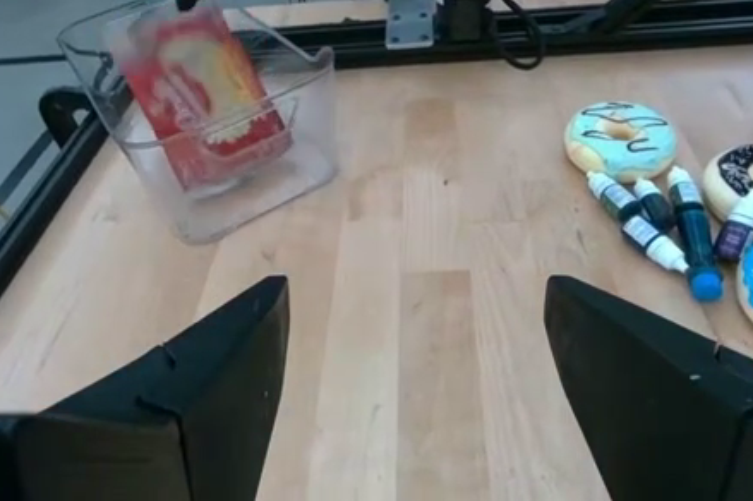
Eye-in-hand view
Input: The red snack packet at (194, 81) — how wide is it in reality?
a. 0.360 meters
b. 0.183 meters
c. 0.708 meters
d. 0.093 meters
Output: d
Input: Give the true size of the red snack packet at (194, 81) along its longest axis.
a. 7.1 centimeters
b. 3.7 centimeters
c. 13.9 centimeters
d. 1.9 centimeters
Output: c
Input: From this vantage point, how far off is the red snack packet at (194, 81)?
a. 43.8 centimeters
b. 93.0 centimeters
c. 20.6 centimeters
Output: a
